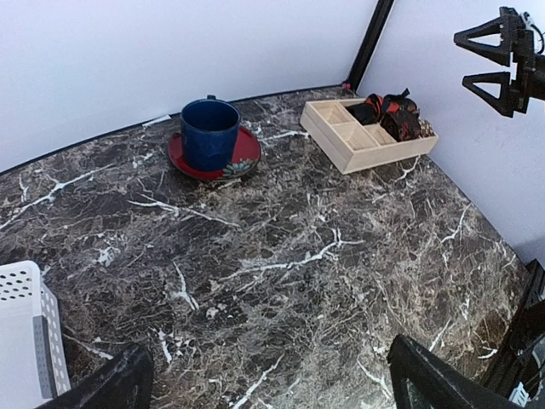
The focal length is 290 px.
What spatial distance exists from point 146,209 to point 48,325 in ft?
0.71

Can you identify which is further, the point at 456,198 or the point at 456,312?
the point at 456,198

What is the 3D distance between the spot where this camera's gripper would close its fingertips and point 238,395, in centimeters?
24.2

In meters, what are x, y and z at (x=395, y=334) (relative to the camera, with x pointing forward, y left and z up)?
(0.350, -0.180, -0.178)

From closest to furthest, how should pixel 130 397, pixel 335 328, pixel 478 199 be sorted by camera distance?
1. pixel 130 397
2. pixel 335 328
3. pixel 478 199

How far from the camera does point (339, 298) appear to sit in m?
0.37

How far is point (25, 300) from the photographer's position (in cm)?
26.4

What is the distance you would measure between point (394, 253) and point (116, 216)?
43.1cm

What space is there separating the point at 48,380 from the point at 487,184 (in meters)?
0.87

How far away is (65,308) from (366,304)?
15.58 inches

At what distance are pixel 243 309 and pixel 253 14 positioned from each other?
52.5cm

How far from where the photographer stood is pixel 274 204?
0.45m

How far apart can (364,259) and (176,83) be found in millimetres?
465

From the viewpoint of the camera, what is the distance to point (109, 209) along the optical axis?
15.28 inches

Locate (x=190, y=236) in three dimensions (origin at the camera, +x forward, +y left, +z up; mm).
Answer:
(390, 102, -42)

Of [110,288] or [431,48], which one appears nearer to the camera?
[110,288]

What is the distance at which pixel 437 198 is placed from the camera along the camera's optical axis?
0.55 meters

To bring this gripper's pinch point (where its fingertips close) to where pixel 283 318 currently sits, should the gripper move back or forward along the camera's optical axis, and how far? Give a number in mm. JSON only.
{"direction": "forward", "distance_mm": 250}

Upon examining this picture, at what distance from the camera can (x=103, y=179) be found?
16.47 inches

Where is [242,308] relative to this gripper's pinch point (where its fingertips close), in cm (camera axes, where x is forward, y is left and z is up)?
(24.9, 3.1, -7.2)

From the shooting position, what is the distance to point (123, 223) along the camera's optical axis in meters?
0.38

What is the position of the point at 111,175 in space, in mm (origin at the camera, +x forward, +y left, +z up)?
(427, 250, 49)

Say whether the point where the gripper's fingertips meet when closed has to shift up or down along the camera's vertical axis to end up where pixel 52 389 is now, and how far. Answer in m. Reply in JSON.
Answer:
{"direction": "down", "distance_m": 0.105}

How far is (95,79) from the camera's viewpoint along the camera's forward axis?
41.2 centimetres

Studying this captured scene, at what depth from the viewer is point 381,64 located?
0.74 metres

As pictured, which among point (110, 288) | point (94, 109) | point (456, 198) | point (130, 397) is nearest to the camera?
point (130, 397)

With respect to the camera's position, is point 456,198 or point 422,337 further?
point 456,198
